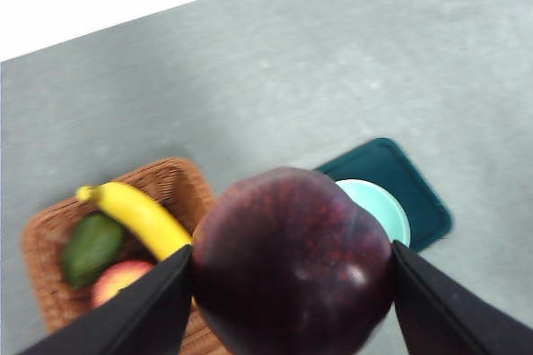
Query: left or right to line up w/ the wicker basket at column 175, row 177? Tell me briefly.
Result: Hmm, left.
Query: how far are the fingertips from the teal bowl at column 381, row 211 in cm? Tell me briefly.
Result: 40.6 centimetres from the fingertips.
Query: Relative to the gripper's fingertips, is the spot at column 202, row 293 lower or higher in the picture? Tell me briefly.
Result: In the picture, the spot at column 202, row 293 appears lower than the gripper's fingertips.
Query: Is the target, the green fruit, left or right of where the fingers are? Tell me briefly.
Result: Left.
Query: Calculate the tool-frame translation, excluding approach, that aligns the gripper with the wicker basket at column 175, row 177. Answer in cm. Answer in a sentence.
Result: Go 14.3 centimetres to the left and 12.4 centimetres down.
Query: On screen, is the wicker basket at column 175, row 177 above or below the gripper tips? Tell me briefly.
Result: The wicker basket at column 175, row 177 appears above the gripper tips in the image.
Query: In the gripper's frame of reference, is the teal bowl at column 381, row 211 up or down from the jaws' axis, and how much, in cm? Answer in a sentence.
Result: The up/down offset of the teal bowl at column 381, row 211 from the tool axis, in the end effector's frame, is 17.3 centimetres down.
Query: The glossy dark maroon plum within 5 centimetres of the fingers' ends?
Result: yes
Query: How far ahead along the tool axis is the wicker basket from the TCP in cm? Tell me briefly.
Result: Around 34.4 centimetres to go.
